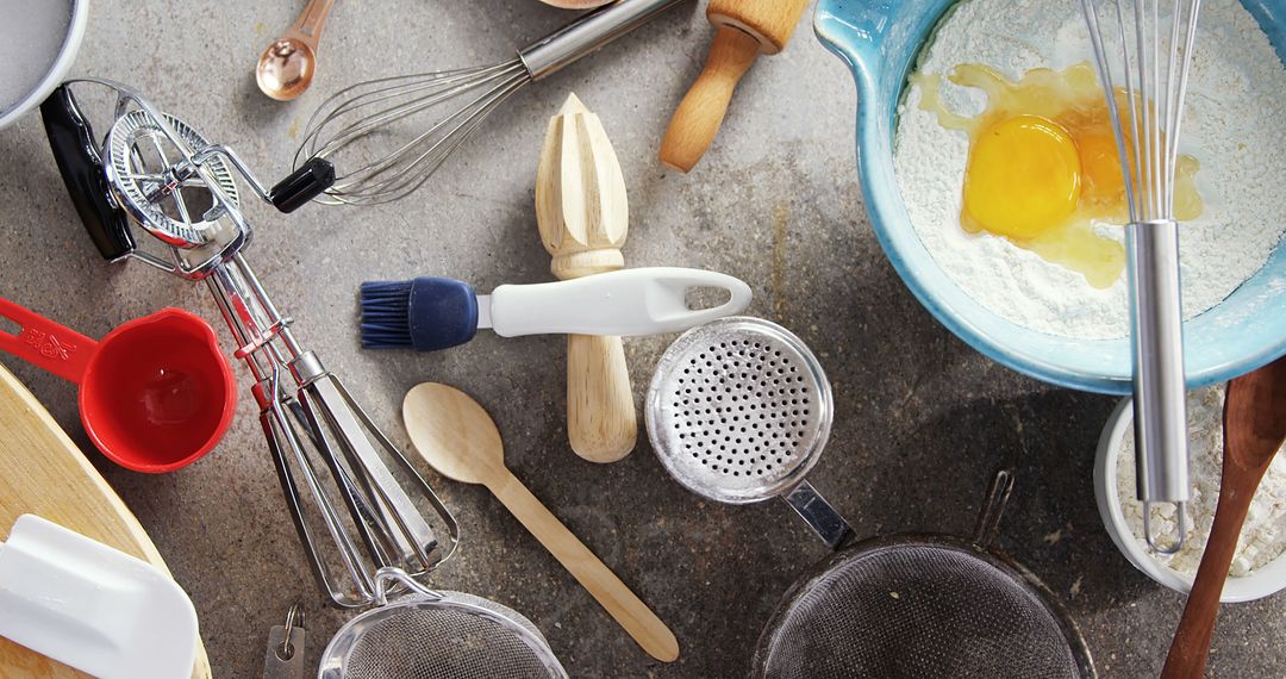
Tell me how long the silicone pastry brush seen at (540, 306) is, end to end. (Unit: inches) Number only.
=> 7.2
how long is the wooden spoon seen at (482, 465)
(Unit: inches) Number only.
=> 7.5
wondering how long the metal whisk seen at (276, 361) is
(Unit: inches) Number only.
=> 11.4
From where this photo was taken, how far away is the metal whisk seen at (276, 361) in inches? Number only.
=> 25.3
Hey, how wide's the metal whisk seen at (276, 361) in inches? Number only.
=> 3.6
